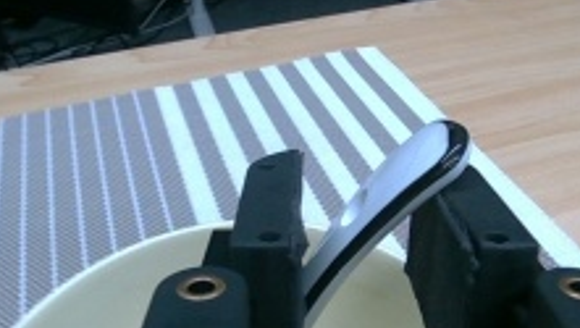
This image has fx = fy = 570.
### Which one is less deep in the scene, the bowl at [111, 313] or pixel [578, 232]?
The bowl at [111, 313]

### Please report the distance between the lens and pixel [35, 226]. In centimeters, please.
Roughly 26.5 cm

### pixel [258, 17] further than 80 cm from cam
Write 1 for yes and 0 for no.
1

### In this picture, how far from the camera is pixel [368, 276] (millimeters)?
Roughly 150 mm

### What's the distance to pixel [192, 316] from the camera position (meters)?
Roughly 0.068 m

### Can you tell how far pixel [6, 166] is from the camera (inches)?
Roughly 12.0 in

